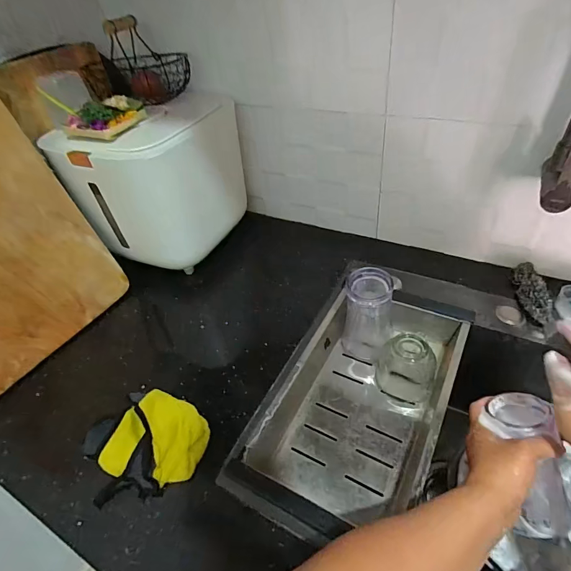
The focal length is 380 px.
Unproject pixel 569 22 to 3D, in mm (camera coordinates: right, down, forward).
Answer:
(317, -294, 421)

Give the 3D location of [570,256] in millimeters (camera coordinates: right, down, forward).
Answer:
(436, -44, 576)

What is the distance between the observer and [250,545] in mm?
384

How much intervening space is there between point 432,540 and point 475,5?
0.576 m

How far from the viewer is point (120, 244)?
658mm

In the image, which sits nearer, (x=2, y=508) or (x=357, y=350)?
(x=357, y=350)

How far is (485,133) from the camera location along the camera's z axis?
530 millimetres

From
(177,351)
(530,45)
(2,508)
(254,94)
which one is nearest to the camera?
(530,45)

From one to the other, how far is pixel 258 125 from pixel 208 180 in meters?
0.141

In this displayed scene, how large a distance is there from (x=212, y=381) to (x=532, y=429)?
383 mm

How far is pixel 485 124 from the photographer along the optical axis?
0.523 metres

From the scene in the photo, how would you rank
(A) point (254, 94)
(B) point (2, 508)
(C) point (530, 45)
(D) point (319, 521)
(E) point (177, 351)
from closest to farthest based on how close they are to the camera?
(D) point (319, 521)
(C) point (530, 45)
(E) point (177, 351)
(A) point (254, 94)
(B) point (2, 508)

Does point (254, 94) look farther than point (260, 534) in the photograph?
Yes

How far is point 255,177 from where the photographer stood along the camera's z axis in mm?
754

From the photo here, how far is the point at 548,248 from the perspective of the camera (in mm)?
587

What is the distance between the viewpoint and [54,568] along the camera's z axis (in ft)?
3.468

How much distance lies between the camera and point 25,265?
57.0cm

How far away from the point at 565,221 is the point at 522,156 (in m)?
0.120

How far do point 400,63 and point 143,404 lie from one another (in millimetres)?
570

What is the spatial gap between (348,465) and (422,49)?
55.3 centimetres

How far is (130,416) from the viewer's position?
0.471m

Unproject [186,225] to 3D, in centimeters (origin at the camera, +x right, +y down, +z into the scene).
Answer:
(-17.2, -10.4, 65.6)

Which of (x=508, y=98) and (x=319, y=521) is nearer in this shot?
(x=319, y=521)
